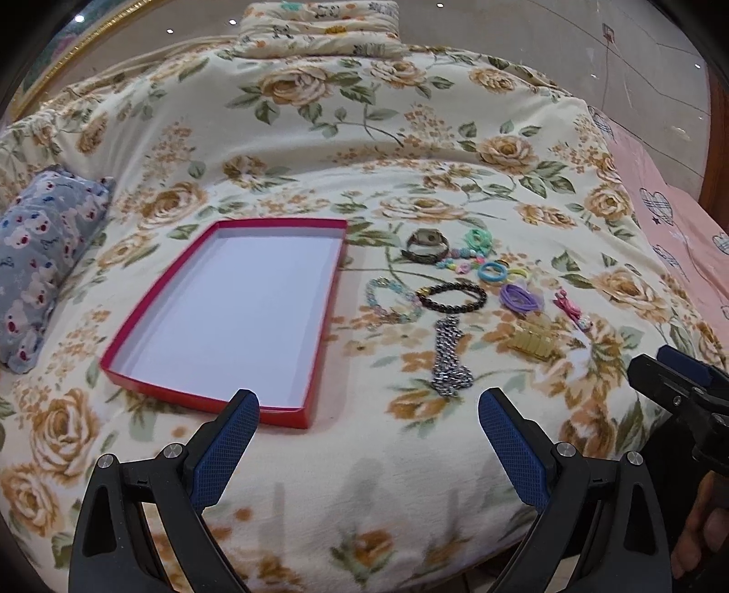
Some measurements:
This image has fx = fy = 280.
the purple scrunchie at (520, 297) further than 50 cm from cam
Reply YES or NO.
NO.
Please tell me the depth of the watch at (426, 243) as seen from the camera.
37.5 cm.
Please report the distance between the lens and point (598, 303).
26.6 cm.
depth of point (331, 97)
51.8 cm.
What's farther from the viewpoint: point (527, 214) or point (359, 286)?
Point (527, 214).
